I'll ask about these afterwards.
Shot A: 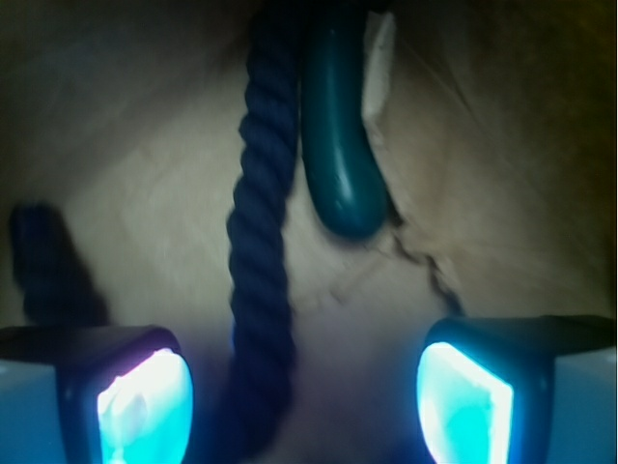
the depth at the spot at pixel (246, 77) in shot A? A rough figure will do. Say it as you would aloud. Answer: Ten centimetres.
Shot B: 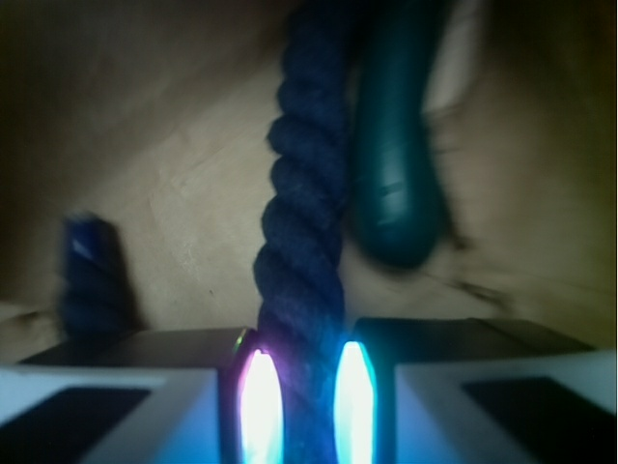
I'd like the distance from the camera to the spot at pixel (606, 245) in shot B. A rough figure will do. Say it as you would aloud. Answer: Nine centimetres.
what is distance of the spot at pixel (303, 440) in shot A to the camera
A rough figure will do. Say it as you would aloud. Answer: Ten centimetres.
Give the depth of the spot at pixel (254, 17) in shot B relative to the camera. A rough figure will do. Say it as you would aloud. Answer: Nine centimetres.
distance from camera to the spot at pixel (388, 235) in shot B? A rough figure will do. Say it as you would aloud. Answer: Eight centimetres.
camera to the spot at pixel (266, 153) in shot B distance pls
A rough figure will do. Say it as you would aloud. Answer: Ten centimetres.
